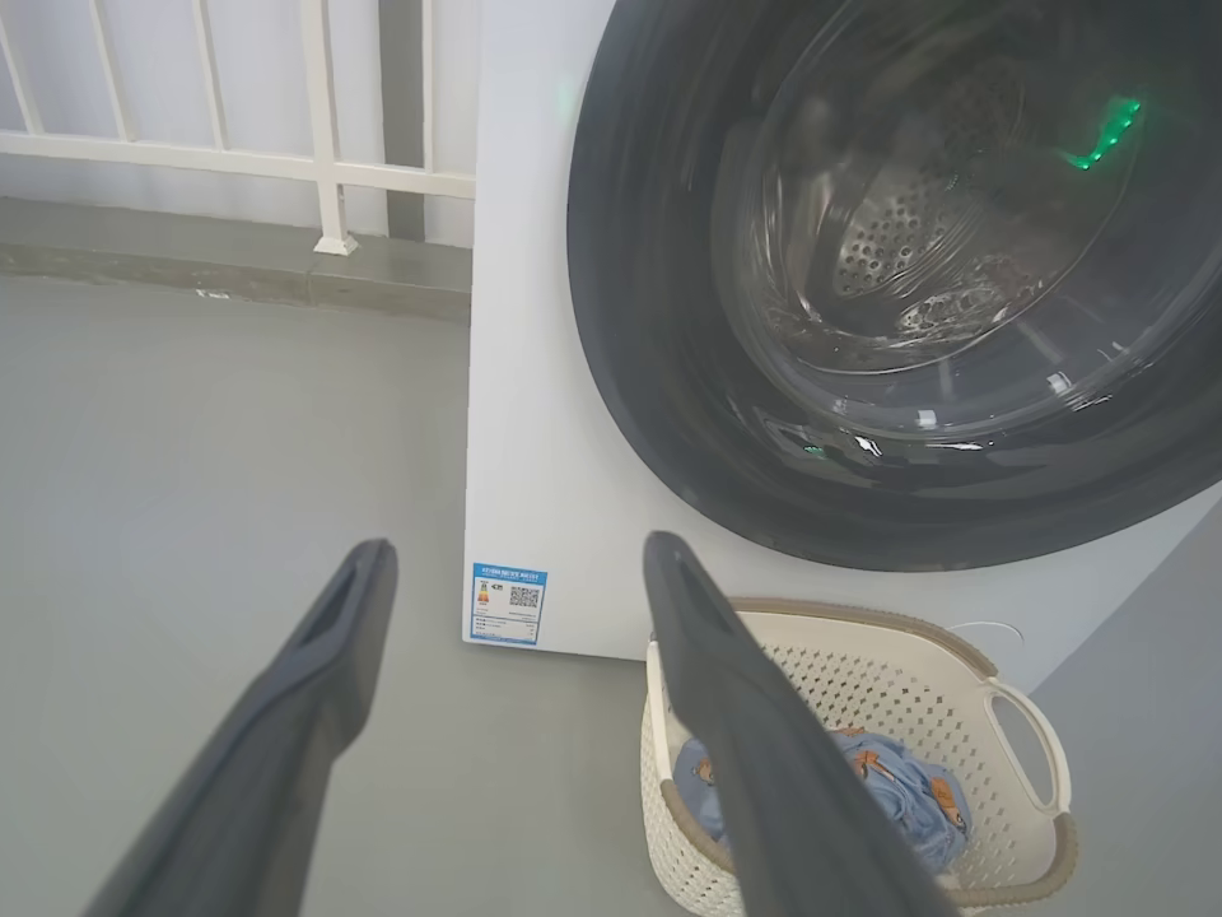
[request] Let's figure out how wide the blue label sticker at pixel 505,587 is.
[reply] 6.2 cm
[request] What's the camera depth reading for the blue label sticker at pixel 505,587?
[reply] 54.8 cm
